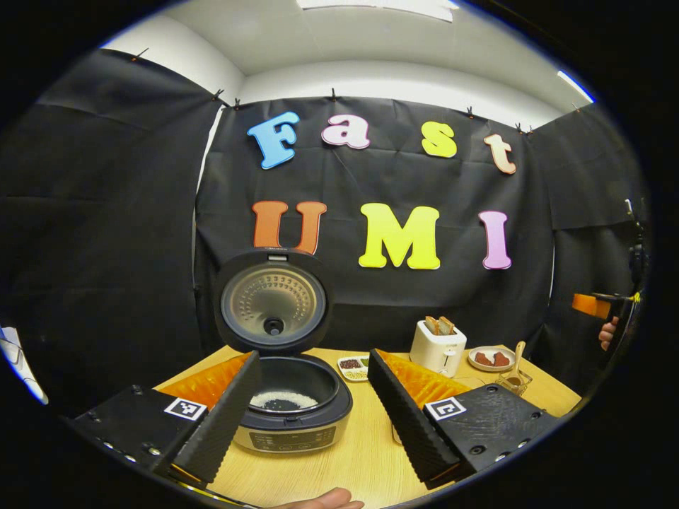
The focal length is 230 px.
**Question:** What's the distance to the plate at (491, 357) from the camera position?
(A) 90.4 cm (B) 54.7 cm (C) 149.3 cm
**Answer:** B

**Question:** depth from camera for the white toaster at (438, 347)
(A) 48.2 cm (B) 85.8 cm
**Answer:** A

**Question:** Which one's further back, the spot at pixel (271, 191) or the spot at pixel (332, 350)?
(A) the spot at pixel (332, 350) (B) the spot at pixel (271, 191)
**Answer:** B

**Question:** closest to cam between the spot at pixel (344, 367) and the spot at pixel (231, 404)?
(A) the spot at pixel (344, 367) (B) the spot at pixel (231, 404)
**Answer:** B

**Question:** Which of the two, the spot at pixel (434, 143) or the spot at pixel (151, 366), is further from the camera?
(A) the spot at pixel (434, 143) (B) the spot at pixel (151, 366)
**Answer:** A

